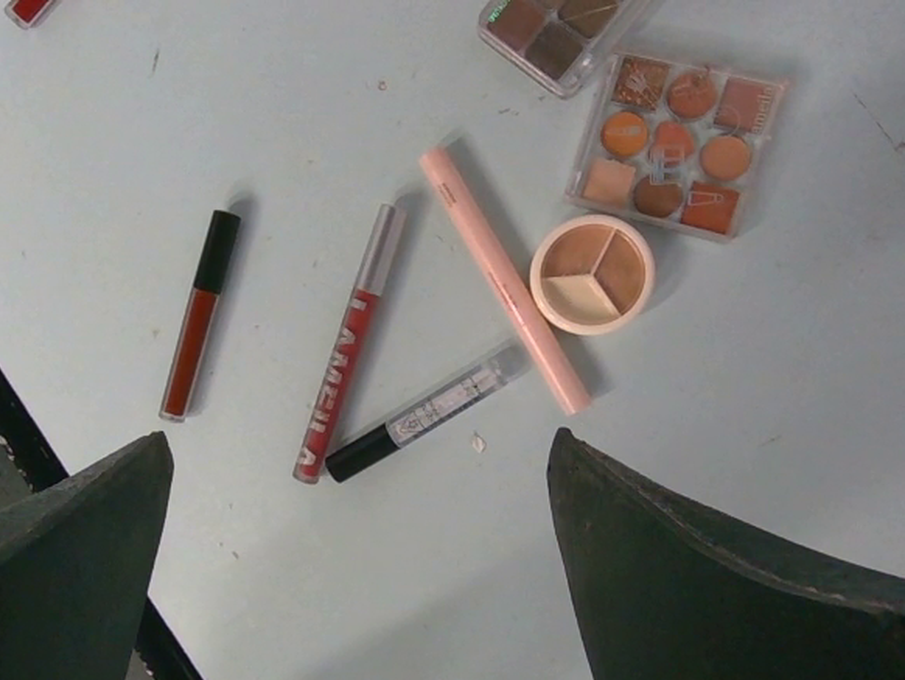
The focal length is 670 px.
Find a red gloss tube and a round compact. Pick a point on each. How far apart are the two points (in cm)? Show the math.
Red gloss tube: at (373, 273), depth ≈ 30.1 cm
Round compact: at (593, 263), depth ≈ 27.6 cm
Difference across the image ≈ 9.0 cm
Depth difference = 30.1 - 27.6 = 2.5 cm
Straight-line distance = sqrt(difference across the image^2 + depth difference^2) = sqrt(9.0^2 + 2.5^2) = 9.3 cm
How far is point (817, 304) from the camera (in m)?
0.271
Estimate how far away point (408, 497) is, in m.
0.315
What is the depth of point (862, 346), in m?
0.268
